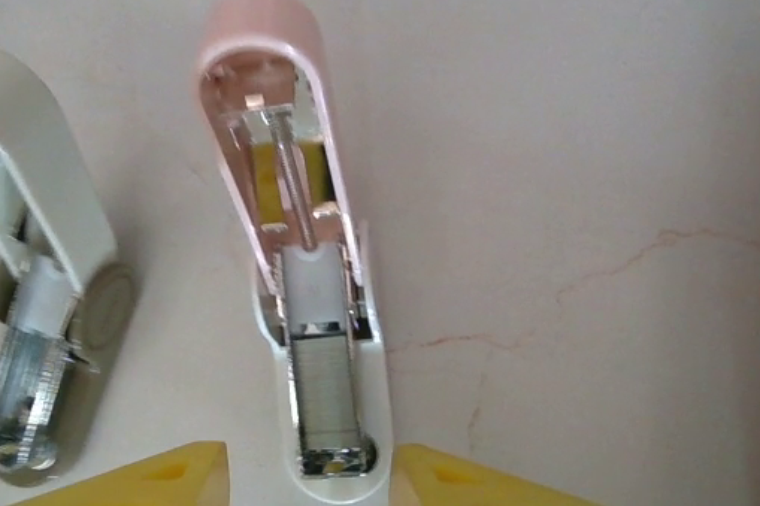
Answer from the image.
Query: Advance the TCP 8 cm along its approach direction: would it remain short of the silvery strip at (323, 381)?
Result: no
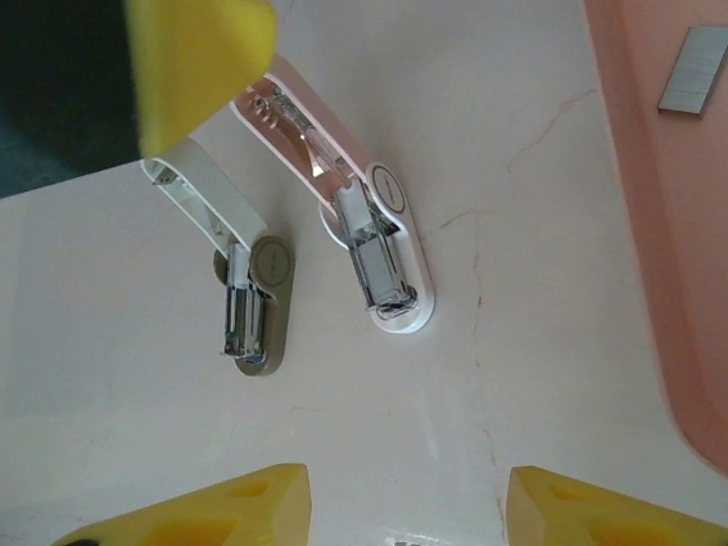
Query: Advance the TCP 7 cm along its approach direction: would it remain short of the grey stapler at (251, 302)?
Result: yes
